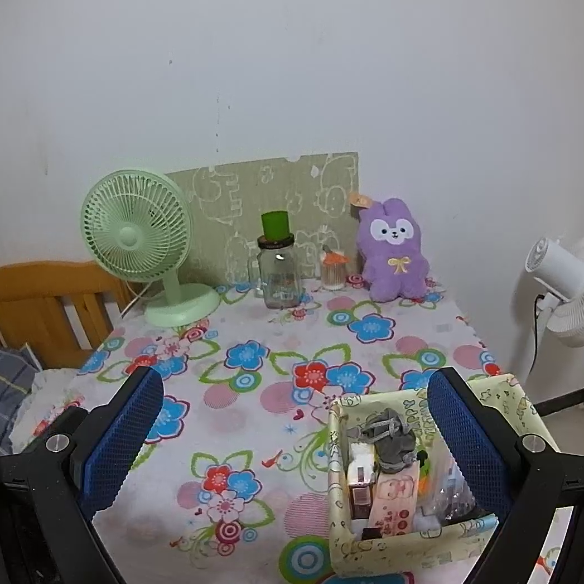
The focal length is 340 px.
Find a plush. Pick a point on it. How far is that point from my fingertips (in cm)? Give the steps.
Where the fingertips would meet: pixel (297, 370), depth ≈ 12.9 cm
Plush: pixel (392, 250), depth ≈ 65.2 cm
Ahead = object depth - fingertip depth = 65.2 - 12.9 = 52.3 cm
Right of the fingertips ≈ 19.1 cm
Down from the fingertips ≈ -8.5 cm
Distance = √(ahead² + right² + down²) = √(52.3² + 19.1² + (-8.5)²) = 56.3 cm
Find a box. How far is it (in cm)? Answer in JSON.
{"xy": [387, 546], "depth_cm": 16.5}
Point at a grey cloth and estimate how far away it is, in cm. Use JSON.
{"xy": [387, 437], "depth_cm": 25.8}
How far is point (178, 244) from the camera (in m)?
0.578
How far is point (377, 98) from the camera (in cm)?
64.6
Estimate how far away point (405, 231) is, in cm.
66.8
